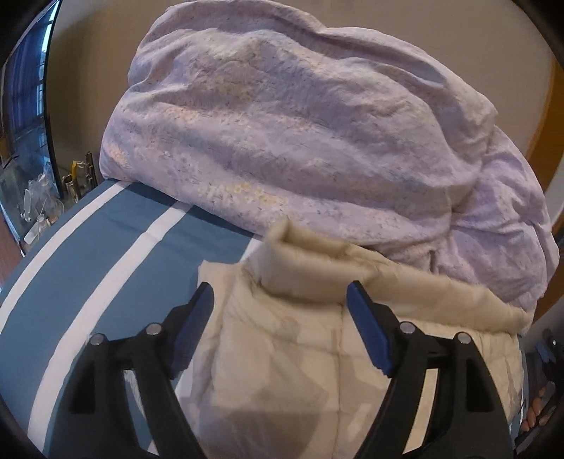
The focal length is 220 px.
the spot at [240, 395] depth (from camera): 0.12 m
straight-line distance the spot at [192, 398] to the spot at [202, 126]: 0.29 m
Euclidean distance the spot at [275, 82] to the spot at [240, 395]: 0.31 m
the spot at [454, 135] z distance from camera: 0.21 m
